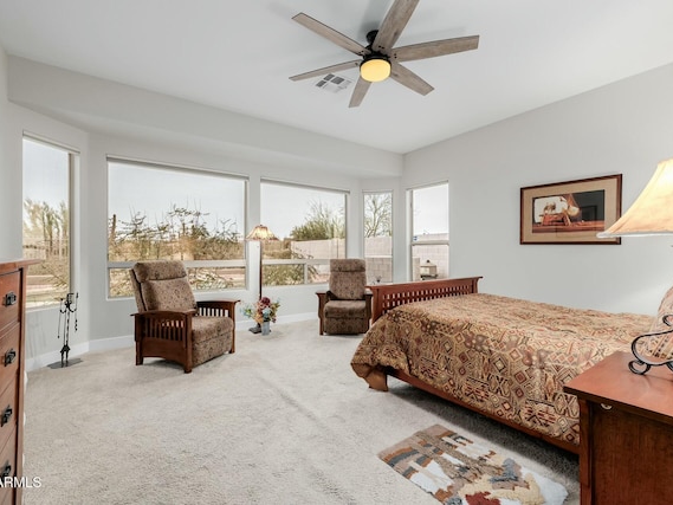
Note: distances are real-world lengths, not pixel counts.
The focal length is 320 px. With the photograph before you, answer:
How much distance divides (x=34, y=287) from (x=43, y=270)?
7.3 inches

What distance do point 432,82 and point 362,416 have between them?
3140mm

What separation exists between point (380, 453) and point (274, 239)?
10.9 ft

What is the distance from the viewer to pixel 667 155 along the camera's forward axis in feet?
9.64

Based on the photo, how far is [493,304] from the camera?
2.74m

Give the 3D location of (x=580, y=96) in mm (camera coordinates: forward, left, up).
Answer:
(3462, -2624, 1682)

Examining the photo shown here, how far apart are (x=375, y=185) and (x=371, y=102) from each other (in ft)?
7.30

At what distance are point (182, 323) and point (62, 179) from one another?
84.6 inches

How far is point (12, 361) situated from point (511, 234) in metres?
4.58

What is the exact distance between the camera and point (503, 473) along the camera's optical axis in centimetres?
165

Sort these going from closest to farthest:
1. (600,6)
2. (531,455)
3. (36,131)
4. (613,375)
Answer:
(613,375) → (531,455) → (600,6) → (36,131)

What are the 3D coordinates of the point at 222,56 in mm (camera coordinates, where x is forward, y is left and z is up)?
(2816, 997, 1724)

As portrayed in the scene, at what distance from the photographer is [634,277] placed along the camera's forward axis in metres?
3.14

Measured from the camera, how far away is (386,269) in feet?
19.0

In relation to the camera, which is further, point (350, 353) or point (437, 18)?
point (350, 353)

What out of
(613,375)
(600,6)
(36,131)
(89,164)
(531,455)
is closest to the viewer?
(613,375)

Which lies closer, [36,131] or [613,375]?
[613,375]

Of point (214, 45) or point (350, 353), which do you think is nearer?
point (214, 45)

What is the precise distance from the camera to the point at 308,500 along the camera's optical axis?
58.9 inches

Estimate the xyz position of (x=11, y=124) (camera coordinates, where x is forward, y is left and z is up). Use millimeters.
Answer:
(2867, 2912, 1143)

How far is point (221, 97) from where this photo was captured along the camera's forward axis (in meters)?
3.58

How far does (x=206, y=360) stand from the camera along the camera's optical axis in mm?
3218

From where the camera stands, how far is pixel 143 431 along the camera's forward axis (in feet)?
6.75
